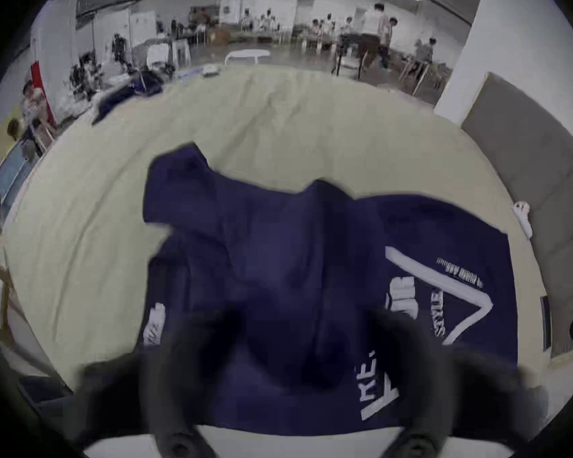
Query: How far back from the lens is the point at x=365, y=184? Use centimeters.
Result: 25.5 centimeters.
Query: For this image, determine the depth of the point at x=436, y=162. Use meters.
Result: 0.314 meters.
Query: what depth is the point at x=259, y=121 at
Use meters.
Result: 0.321 meters.
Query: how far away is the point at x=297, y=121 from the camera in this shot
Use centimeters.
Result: 32.9 centimeters.
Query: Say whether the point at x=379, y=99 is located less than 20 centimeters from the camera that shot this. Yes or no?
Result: No.
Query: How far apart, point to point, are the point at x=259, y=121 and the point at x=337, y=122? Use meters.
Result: 0.156 meters.
